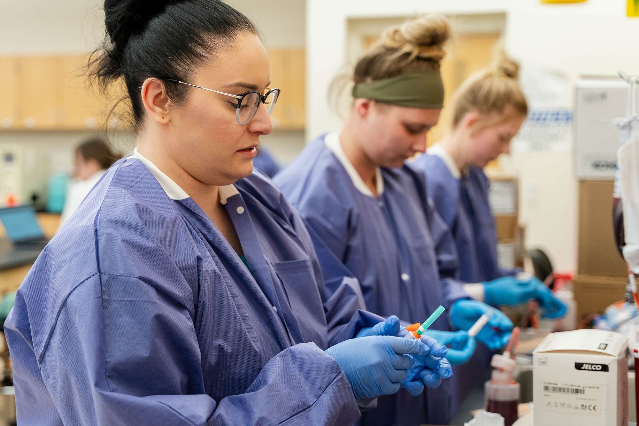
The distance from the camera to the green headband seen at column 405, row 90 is 161 centimetres.
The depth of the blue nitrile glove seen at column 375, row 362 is 123 centimetres.
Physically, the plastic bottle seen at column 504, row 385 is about 14 centimetres in length.
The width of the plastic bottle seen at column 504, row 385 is 5 centimetres.
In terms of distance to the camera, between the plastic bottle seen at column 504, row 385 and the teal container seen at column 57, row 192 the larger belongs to the teal container.
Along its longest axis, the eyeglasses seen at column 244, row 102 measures 18 centimetres.
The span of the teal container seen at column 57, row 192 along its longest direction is 18 centimetres.
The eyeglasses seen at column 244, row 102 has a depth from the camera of 122 centimetres.
